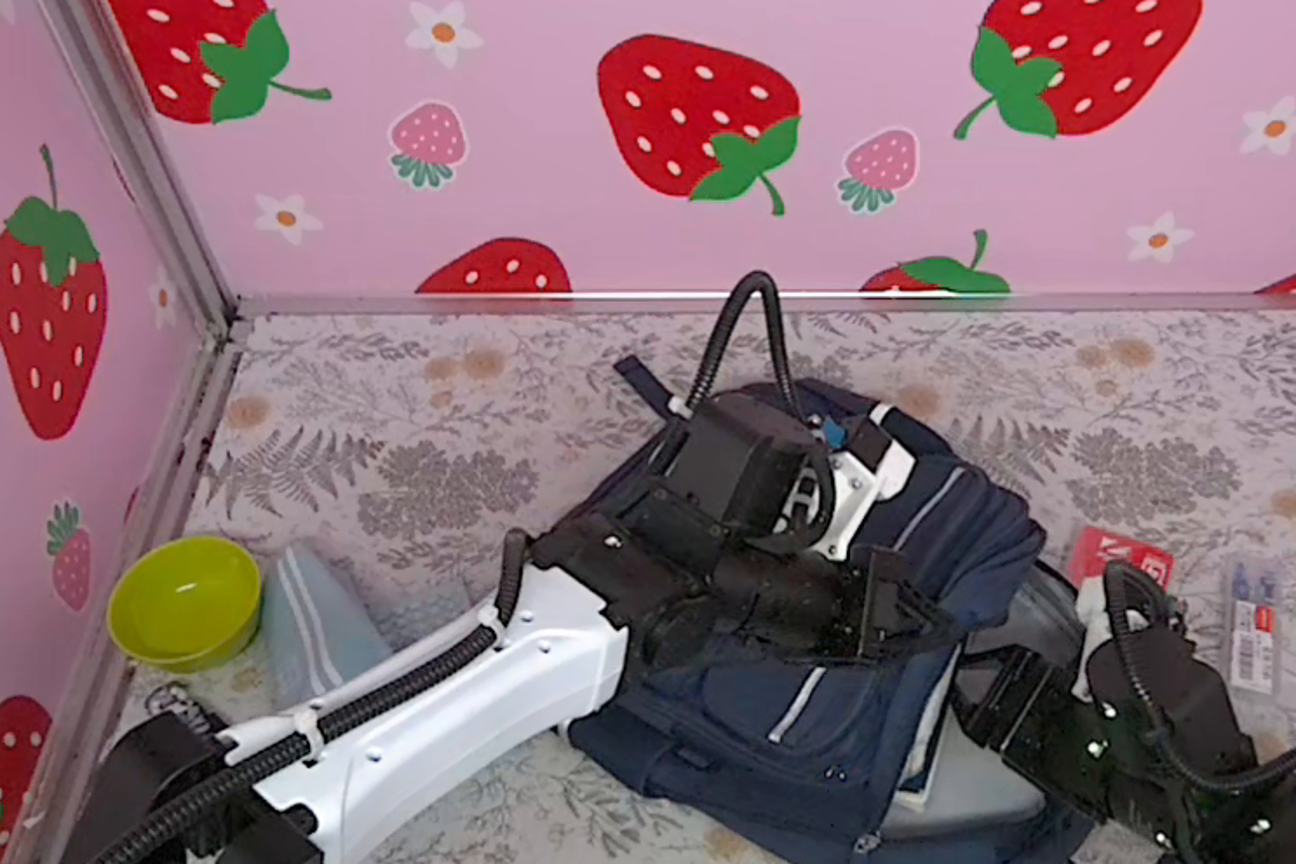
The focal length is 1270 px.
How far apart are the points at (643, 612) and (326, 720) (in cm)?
15.8
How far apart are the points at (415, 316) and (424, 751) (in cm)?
80.5
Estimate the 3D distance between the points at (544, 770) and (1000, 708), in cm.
35.8
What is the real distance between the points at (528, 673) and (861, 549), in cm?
22.8
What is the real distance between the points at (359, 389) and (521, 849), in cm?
47.7
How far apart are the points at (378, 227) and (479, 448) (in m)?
0.253
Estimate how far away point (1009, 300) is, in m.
1.289
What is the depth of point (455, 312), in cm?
124.1
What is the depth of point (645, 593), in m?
0.605
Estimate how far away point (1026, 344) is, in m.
1.216
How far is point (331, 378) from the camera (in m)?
1.189
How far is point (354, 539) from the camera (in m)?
1.075
